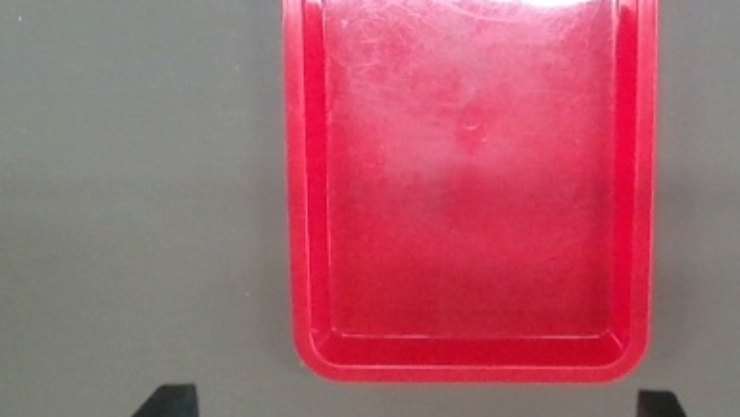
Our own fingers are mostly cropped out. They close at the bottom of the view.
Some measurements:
1. distance from fingertips to the tray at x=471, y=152 in inches?
16
